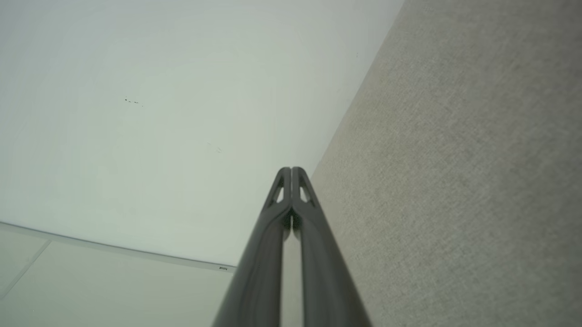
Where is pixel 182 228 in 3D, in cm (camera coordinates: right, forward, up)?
(-44.5, 91.0, -28.2)

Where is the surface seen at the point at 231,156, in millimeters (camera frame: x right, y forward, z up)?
(-185, 700, 14)

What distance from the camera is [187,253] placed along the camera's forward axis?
1.017 meters

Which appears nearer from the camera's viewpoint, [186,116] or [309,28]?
[309,28]

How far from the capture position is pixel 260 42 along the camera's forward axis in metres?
0.512

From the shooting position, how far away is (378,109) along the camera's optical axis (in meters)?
0.285

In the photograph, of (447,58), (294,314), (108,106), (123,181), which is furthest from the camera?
(123,181)

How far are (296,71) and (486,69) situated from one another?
1.456 feet

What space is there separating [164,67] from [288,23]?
322 mm

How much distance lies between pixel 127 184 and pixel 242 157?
1.451 ft

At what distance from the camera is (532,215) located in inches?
4.40

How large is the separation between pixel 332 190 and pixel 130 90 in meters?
0.587

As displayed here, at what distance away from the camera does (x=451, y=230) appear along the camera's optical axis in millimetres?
153

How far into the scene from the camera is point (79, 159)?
703 mm

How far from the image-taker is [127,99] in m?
0.591

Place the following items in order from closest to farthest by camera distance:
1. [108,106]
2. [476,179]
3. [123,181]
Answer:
[476,179] → [108,106] → [123,181]

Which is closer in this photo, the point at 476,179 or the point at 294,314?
the point at 476,179

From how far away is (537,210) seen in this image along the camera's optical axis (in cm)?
11.0

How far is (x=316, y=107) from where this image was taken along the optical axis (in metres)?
0.602

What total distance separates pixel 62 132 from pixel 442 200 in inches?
36.97

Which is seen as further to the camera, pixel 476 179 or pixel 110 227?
pixel 110 227

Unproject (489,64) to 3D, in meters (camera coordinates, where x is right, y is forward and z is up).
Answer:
(0.142, 0.151, 0.068)

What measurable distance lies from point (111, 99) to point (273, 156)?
473 millimetres
